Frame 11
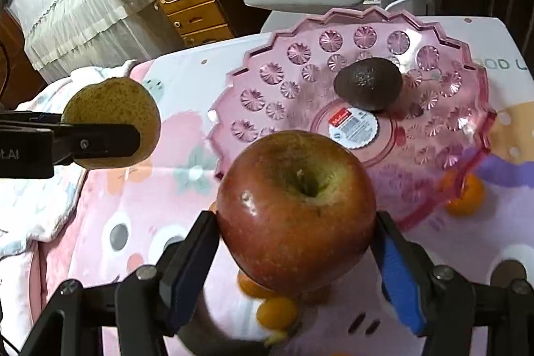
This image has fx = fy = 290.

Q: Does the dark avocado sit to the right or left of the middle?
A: right
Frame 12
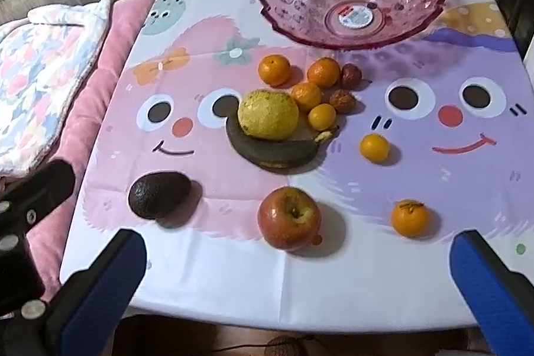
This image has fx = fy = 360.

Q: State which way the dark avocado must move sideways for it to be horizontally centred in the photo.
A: right
